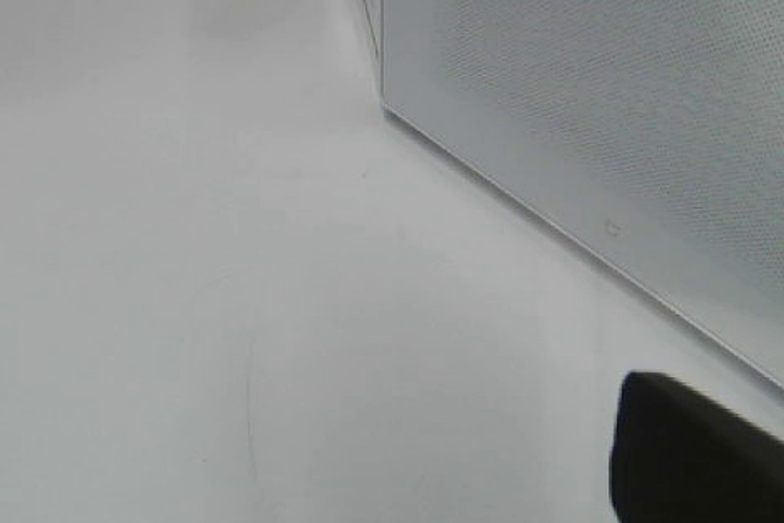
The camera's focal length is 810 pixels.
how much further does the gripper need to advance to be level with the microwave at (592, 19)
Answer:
10.6 inches.
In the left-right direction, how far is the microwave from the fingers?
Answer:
Right: 5.6 inches.
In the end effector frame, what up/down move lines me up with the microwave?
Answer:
Up: 0.9 inches.
